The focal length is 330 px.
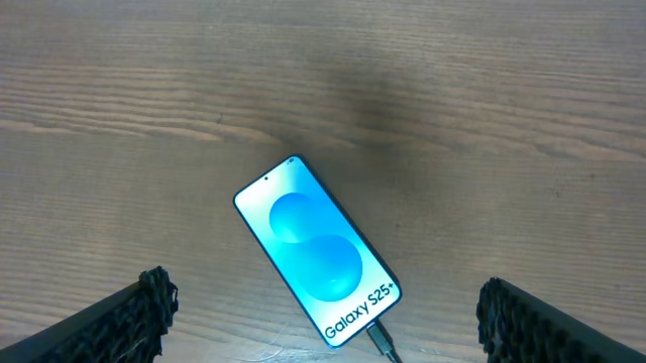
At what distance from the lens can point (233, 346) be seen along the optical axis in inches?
10.50

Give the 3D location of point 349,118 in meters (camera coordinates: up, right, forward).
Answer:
(0.062, 0.024, 0.323)

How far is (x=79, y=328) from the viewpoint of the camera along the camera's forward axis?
0.214 feet

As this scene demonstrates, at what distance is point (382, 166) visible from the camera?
0.31 meters

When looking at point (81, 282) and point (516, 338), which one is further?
point (81, 282)

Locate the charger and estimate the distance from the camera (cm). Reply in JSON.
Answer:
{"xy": [381, 341], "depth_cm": 26.0}

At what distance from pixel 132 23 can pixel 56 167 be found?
0.592 ft

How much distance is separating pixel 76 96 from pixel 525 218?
46.1 cm

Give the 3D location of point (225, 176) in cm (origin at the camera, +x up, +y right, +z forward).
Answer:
(0.5, -9.4, 31.0)

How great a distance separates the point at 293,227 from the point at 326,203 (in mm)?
35

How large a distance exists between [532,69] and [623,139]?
105 millimetres

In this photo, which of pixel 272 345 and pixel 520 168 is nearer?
pixel 272 345

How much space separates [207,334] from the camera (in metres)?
0.27

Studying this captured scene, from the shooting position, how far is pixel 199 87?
13.43 inches

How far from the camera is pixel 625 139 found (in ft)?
0.99

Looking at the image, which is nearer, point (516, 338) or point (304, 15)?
point (516, 338)

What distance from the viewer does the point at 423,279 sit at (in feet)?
0.90

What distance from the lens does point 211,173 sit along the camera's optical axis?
311 mm
